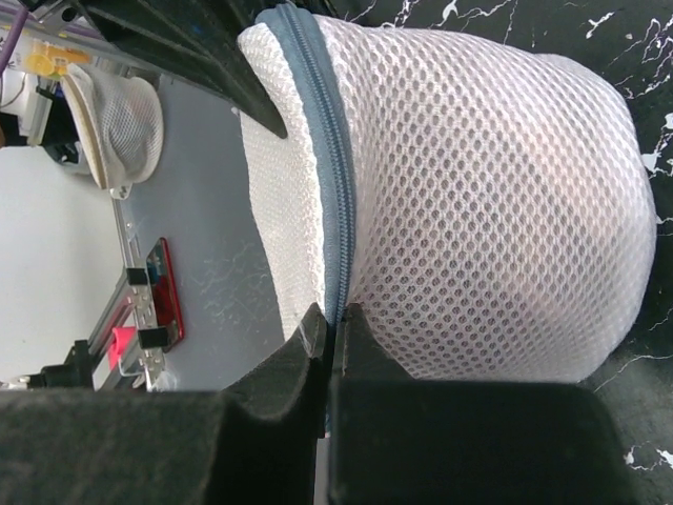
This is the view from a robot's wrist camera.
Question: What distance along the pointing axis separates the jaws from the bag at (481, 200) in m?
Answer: 0.02 metres

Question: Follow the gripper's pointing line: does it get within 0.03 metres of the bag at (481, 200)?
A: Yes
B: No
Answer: B

